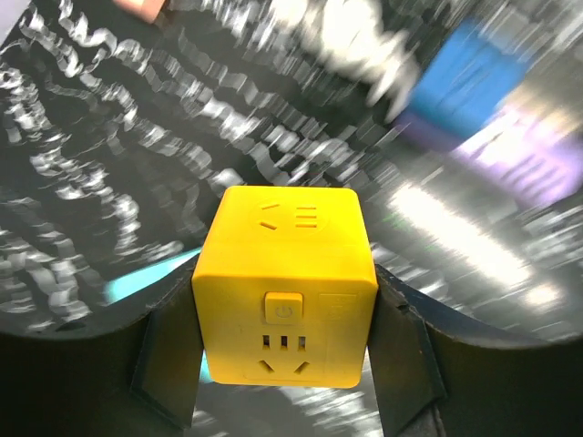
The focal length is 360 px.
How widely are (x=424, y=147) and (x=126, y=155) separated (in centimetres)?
32.6

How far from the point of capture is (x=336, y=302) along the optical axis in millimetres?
111

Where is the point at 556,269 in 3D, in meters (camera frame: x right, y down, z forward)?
(0.246, 0.044, 0.328)

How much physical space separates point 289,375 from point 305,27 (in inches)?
13.99

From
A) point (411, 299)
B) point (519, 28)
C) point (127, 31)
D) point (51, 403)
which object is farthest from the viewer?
point (127, 31)

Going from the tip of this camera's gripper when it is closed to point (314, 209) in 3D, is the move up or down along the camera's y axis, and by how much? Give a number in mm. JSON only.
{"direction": "up", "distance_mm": 24}

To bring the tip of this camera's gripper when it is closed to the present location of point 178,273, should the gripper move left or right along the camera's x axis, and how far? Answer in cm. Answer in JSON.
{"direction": "left", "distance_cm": 3.6}

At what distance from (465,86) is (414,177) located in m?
0.109

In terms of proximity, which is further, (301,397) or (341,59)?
(301,397)

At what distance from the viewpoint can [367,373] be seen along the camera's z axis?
35.5 cm

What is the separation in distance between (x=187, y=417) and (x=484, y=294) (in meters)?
0.313

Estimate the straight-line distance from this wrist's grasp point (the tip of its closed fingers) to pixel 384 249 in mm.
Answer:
226

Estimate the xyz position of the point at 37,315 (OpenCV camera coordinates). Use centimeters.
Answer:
(-30.6, 11.2, 42.1)

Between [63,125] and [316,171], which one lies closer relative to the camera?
[316,171]

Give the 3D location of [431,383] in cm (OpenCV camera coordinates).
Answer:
(3.0, 3.5, 7.6)

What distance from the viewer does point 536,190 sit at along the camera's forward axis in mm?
309

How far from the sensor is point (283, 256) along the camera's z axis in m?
0.114

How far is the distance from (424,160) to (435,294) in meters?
0.132

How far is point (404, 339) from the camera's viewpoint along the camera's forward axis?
0.308 ft

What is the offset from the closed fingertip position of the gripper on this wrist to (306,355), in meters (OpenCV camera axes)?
(0.007, 0.027, -0.027)

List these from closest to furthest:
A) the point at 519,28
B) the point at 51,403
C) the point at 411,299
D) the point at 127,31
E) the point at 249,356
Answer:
the point at 51,403 → the point at 411,299 → the point at 249,356 → the point at 519,28 → the point at 127,31

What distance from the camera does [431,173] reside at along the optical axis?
1.141ft

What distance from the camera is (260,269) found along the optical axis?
10.9 centimetres

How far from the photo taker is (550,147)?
302 millimetres

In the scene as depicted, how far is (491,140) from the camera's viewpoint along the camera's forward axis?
31.0cm

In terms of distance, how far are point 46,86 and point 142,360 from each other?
47.8 cm
